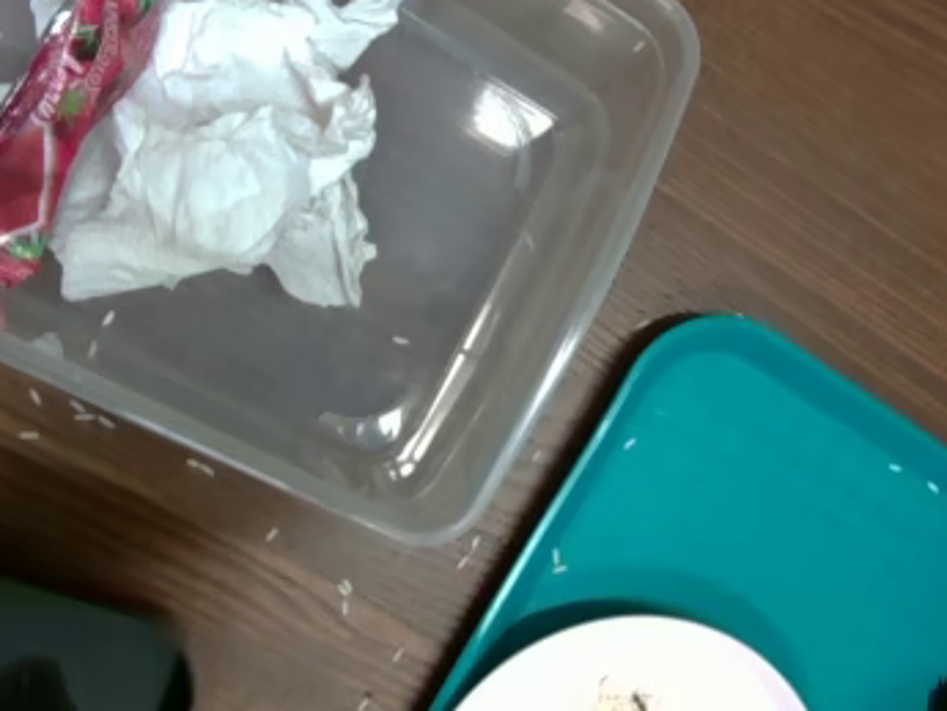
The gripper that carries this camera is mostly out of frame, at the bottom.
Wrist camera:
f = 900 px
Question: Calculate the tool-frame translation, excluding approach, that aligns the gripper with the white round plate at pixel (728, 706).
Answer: 9.8 cm to the right, 22.0 cm down

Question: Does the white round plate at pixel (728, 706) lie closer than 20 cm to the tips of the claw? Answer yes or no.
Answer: No

